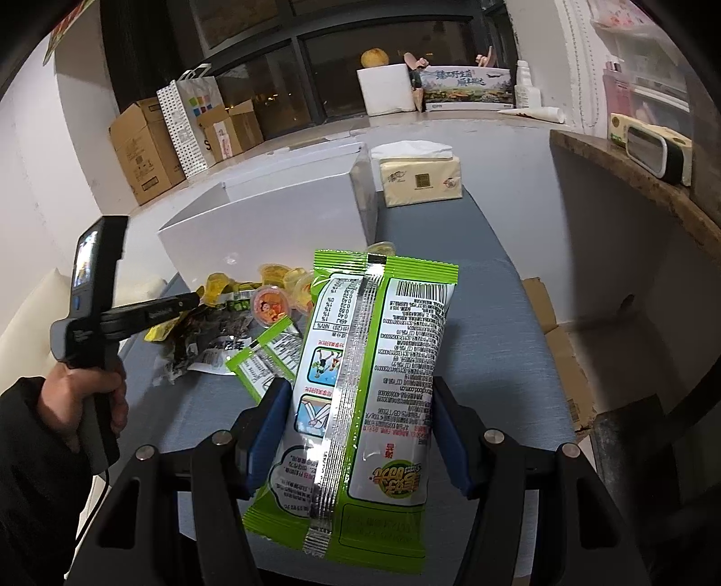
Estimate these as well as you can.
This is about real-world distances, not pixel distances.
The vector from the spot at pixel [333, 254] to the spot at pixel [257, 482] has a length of 118 millimetres.
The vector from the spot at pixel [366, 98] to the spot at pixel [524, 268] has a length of 734 millimetres.
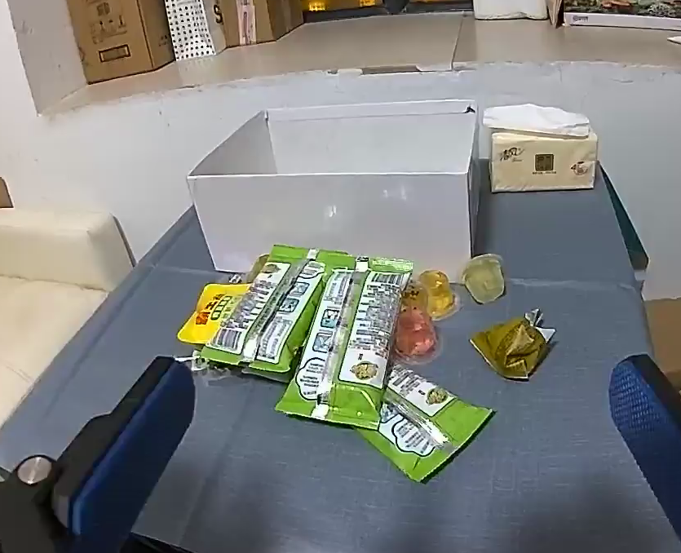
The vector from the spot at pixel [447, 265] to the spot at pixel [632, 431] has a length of 387 millimetres.
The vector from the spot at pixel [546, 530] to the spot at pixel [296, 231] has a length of 352 millimetres.
